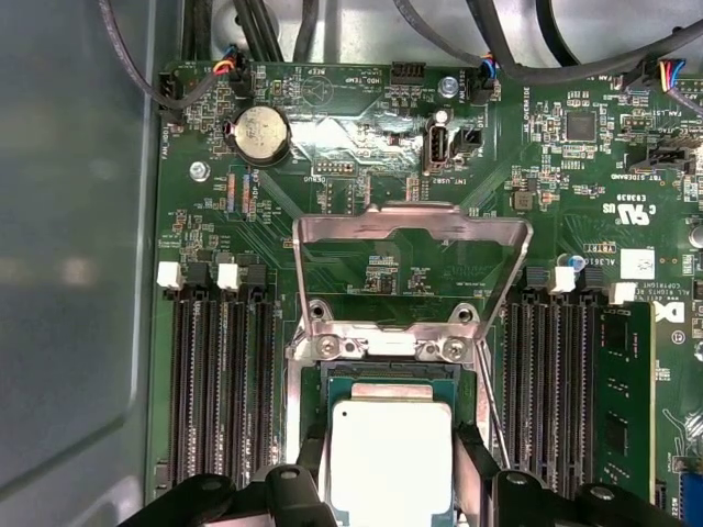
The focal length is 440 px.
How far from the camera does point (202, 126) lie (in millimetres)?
167

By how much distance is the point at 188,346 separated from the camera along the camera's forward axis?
0.527 feet

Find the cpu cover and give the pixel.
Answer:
[412, 222]

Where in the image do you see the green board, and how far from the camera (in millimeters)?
[363,166], 166 millimeters

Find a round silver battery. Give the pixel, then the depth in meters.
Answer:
(261, 133), 0.161 meters

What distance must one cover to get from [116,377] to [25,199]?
0.069 metres

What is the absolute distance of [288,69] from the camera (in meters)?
0.168

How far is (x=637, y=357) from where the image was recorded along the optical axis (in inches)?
5.38

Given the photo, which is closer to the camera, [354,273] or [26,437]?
[26,437]

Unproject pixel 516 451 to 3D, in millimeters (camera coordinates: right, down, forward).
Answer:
(62, 67, 160)

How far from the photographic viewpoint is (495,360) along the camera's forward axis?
0.533 ft

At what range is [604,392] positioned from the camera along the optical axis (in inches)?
6.01

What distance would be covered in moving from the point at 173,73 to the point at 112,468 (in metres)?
0.143

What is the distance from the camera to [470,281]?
0.540 feet

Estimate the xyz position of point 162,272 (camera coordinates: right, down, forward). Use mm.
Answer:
(-63, 0, 147)

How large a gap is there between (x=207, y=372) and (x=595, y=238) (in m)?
0.156

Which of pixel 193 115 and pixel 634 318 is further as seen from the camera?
pixel 193 115

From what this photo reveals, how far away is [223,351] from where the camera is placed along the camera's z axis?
16.1cm

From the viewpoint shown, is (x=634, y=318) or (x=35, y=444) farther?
(x=634, y=318)
